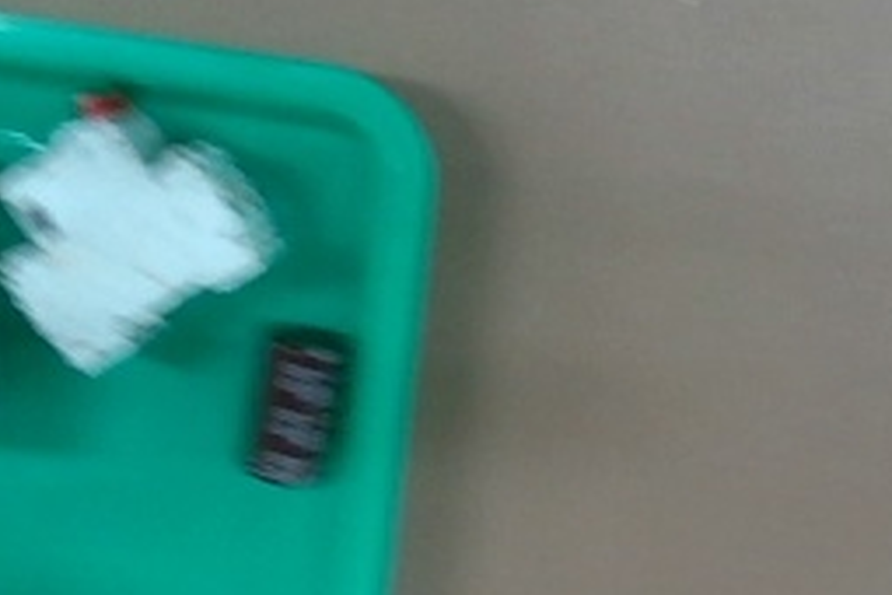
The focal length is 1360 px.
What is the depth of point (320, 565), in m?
0.503
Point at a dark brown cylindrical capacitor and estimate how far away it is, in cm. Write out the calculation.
Location: (306, 372)
Edges: (290, 483), (313, 330)
Span in pixels = √((313 − 290)² + (483 − 330)²) = 155 px
Physical span ≈ 5.3 cm
Distance from the camera = focal length × physical span ÷ span in pixels = 1360 × 5.3 ÷ 155 = 46.5 cm
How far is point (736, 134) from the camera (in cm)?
46.4
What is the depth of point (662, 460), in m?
0.494
